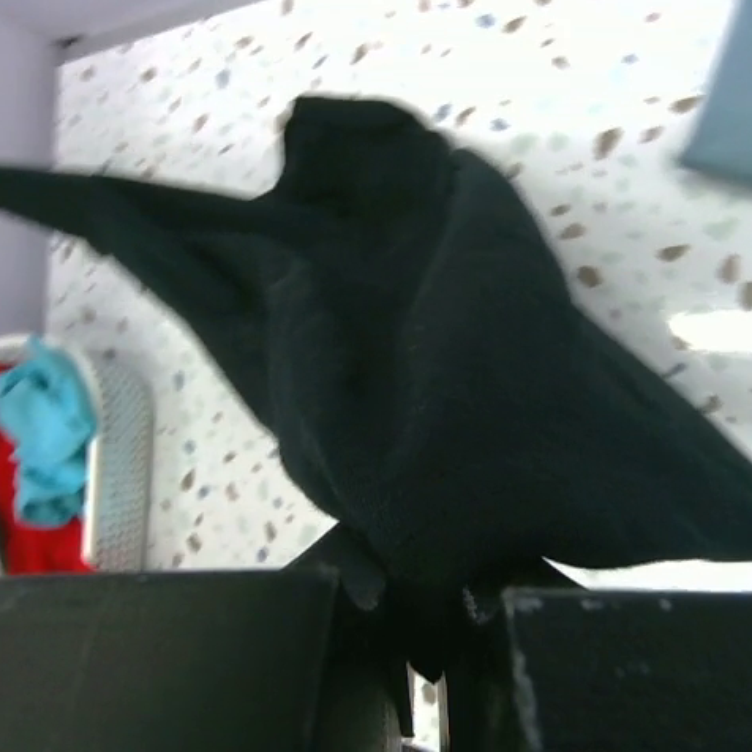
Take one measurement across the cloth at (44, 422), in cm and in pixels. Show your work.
Real size: about 17.8 cm
Opposite edges: (28, 357), (69, 521)
Size in pixels = sqrt((69 - 28)^2 + (521 - 357)^2) = 169 px
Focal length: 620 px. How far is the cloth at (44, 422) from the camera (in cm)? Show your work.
Depth = focal length * real size / size in pixels = 620 * 17.8 / 169 = 65.3 cm
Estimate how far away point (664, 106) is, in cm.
45.0
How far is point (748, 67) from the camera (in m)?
0.40
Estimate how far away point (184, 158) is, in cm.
67.7
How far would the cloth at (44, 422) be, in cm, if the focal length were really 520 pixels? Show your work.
Depth = focal length * real size / size in pixels = 520 * 17.8 / 169 = 54.8 cm
